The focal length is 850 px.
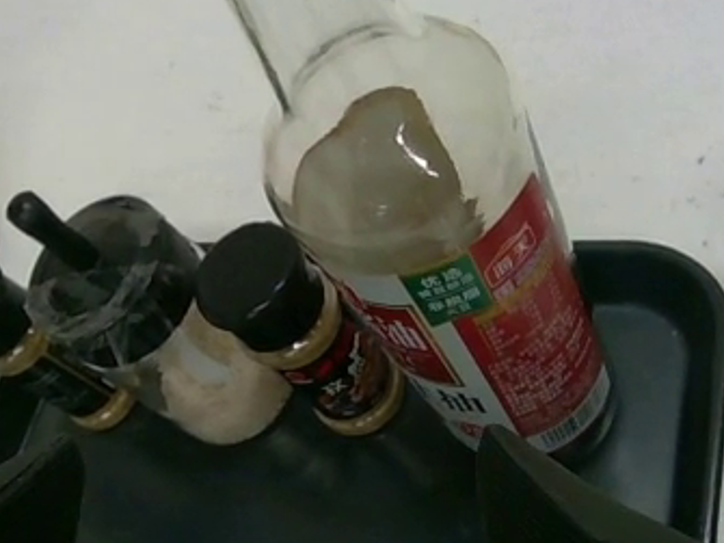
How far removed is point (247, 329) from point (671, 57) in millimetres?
239

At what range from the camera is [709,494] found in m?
0.27

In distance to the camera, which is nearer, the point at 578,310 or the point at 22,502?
the point at 22,502

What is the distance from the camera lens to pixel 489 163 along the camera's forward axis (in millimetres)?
189

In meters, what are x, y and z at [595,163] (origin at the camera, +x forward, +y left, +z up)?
(0.381, -0.101, 0.046)

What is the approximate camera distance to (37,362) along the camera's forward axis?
0.36m

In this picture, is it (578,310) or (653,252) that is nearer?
(578,310)

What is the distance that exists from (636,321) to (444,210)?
0.17 meters

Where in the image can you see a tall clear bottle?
(411, 226)

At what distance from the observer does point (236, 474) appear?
0.37m

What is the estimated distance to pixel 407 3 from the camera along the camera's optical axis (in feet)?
1.59

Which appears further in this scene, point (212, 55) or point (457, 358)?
point (212, 55)

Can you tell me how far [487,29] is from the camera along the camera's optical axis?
0.45 m

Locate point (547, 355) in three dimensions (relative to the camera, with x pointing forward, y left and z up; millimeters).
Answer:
(246, -53, -24)

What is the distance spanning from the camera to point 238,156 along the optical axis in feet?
1.55

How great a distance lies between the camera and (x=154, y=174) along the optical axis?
495 mm

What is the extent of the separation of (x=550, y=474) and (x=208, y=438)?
0.891ft

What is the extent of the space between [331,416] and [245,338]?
0.227 ft
